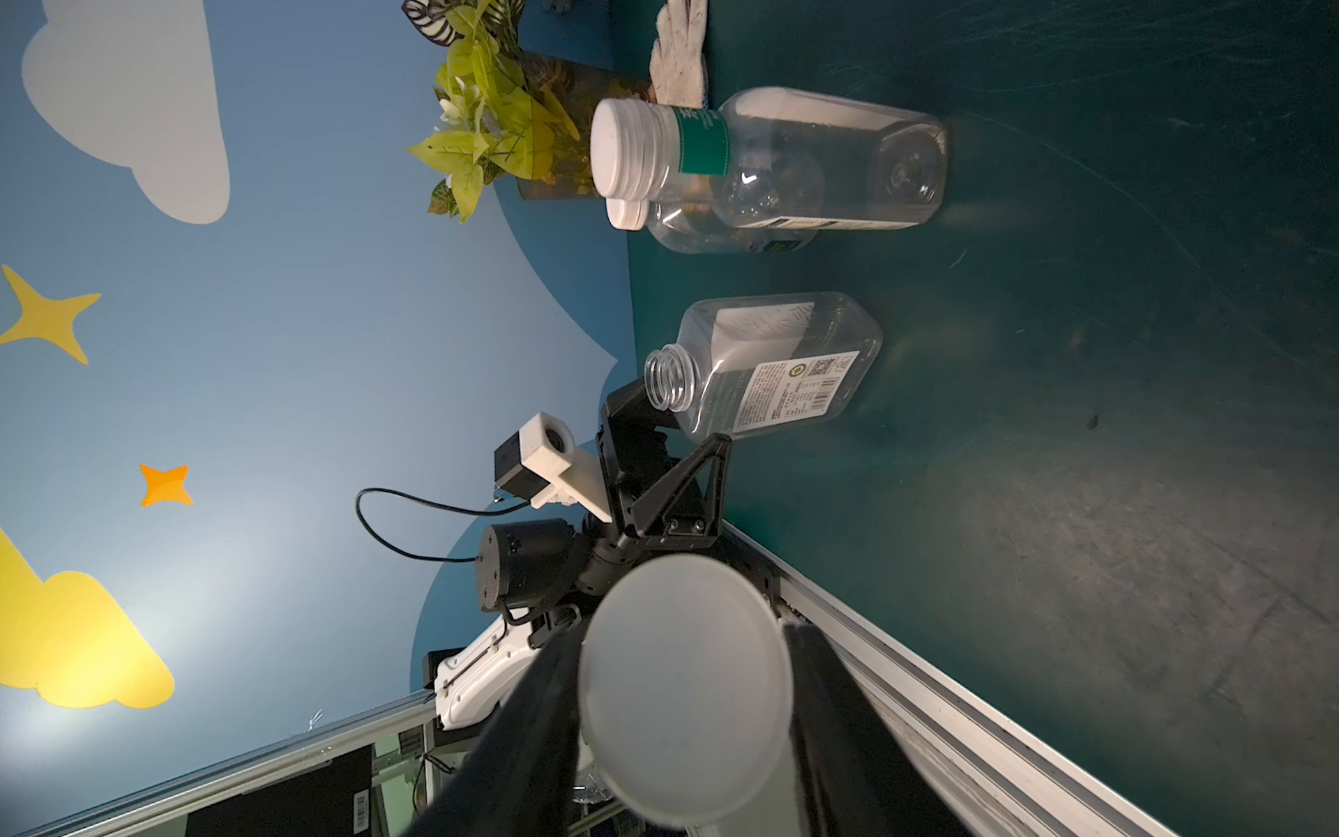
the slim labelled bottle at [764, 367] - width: 9.5 cm.
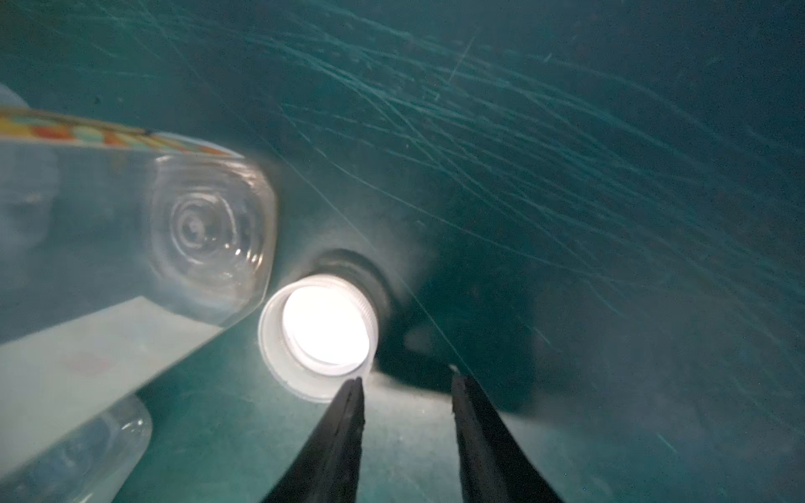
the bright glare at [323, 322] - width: 3.4 cm.
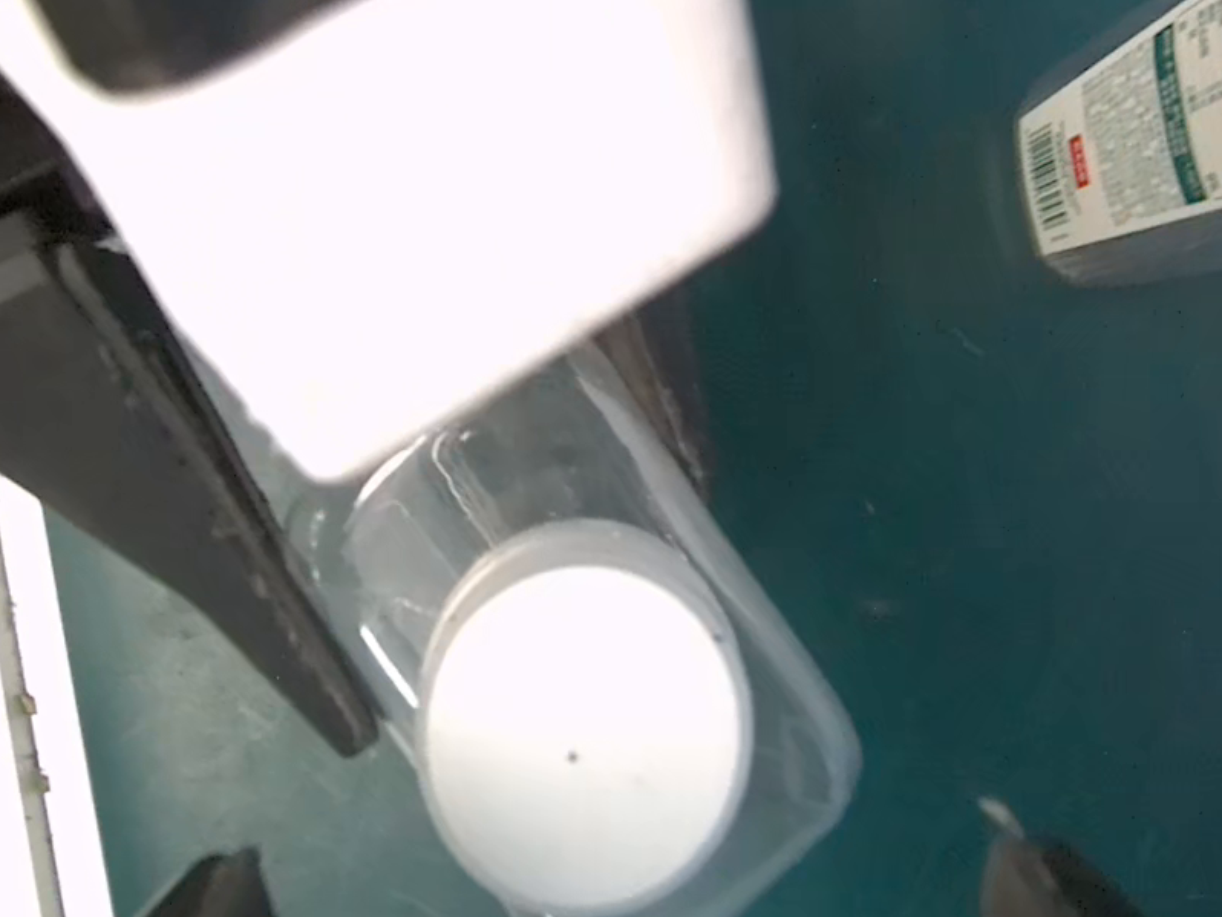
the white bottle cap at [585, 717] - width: 3.6 cm.
